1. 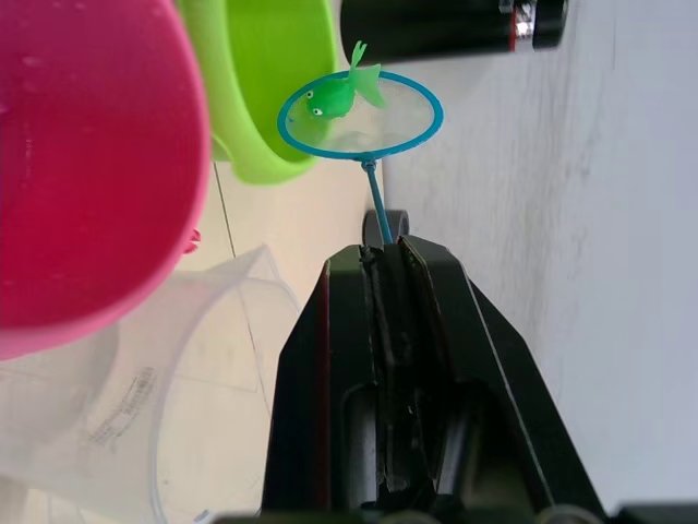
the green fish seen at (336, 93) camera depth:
19.7 cm
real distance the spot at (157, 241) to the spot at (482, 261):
61.2 cm
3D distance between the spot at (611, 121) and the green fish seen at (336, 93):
51.0 cm
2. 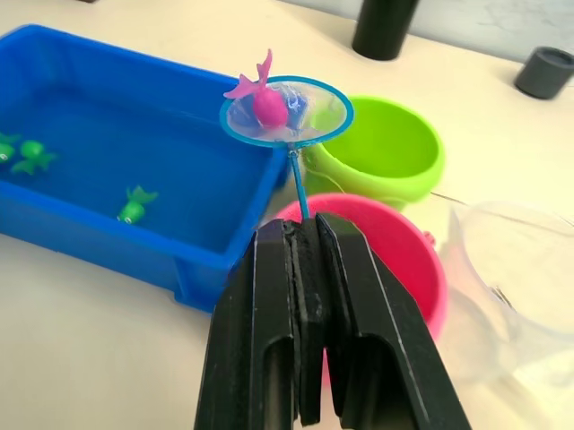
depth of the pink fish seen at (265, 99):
19.9 cm
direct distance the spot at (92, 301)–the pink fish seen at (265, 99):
18.2 cm
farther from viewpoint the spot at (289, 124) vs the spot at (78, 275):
the spot at (78, 275)
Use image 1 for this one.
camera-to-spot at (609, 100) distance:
53.9 cm
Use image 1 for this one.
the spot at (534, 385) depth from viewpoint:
5.8 cm
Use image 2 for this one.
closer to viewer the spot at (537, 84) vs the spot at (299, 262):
the spot at (299, 262)
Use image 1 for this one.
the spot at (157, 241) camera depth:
14.7 cm
